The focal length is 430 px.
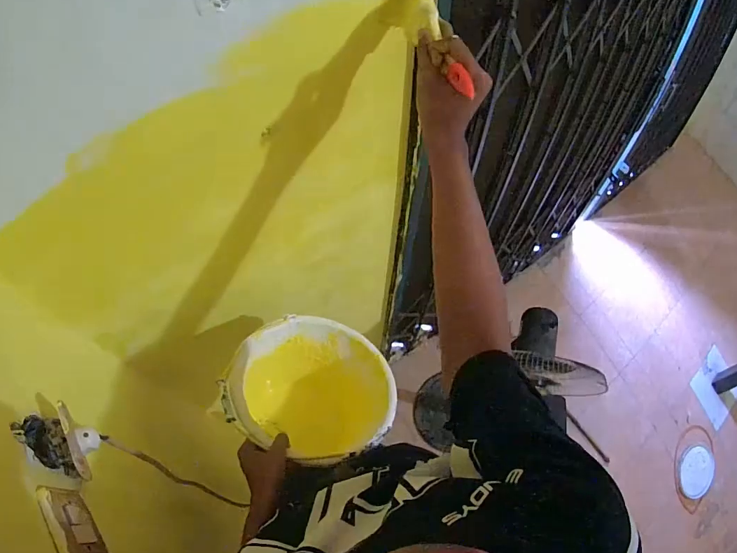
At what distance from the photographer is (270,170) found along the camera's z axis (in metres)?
0.569

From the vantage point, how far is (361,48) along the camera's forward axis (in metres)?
0.484

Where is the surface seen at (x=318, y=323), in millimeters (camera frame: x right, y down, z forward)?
(-94, 88, 808)

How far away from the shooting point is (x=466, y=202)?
0.439m

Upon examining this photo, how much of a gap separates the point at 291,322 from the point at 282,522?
1.375 feet

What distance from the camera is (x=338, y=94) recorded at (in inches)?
20.62

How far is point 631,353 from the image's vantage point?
1.942 m

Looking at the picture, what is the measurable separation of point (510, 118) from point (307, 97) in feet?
1.921

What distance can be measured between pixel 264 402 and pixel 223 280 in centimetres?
28.6

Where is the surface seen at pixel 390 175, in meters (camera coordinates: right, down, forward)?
(0.041, -0.178, 0.752)

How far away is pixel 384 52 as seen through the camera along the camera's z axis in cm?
50.7

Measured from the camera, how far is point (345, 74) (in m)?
0.504

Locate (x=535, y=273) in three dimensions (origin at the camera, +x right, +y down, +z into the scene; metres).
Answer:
(0.925, -0.015, 2.247)

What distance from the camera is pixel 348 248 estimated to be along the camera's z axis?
0.873m

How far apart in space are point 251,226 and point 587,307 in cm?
201.2

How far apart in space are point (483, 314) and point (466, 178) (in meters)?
0.142

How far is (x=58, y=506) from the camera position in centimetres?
27.3

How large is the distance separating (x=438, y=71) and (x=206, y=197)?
1.097ft
